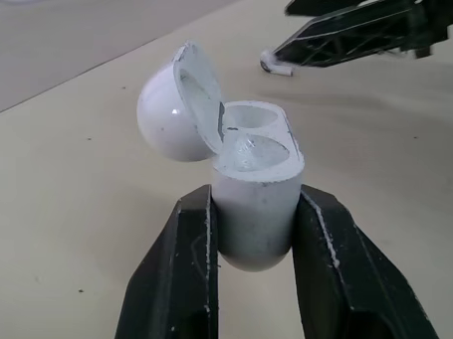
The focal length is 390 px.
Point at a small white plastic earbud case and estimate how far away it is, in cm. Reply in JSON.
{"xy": [186, 122], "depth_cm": 7.1}
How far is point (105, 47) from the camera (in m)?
0.33
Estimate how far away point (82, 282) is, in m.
0.13
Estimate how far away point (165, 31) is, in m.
0.36
